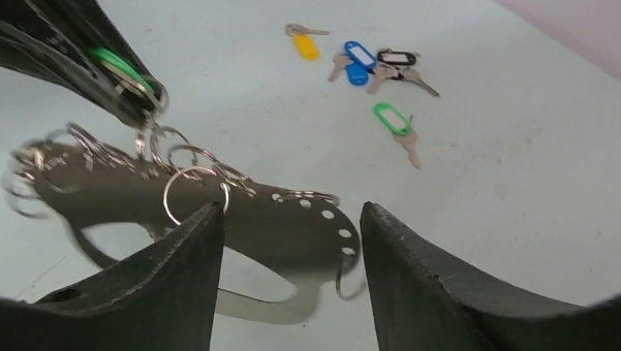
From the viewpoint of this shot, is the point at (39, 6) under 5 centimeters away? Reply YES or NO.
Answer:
NO.
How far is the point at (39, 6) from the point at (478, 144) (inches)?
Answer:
About 16.4 inches.
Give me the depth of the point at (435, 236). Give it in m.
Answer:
About 0.379 meters.
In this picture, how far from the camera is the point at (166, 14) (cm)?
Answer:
About 52.6 centimeters.
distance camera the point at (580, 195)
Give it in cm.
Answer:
About 42.7 centimeters.
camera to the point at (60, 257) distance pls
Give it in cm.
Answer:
About 32.6 centimeters.
